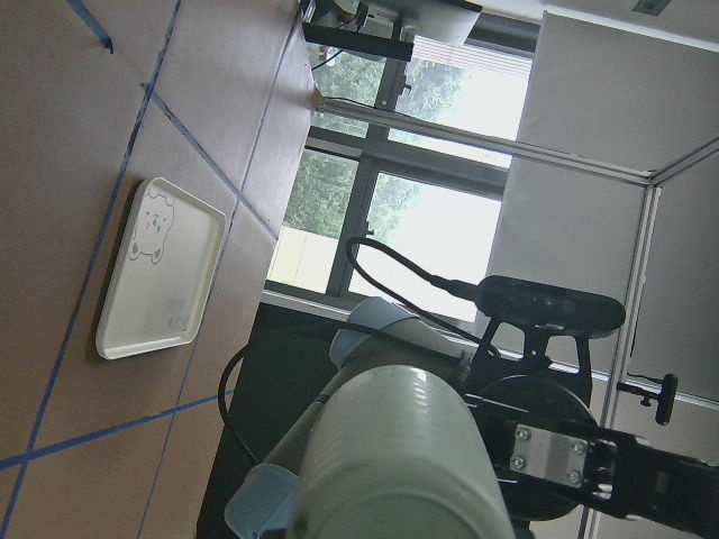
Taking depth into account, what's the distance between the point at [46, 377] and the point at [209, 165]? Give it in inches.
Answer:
15.4 in
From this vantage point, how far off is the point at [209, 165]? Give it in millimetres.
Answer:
786 mm
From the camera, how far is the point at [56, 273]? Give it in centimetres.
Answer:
48.8 cm
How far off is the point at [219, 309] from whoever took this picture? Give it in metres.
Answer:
1.015 m
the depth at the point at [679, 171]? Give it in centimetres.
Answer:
122.5 cm
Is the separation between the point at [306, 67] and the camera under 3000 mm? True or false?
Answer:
true
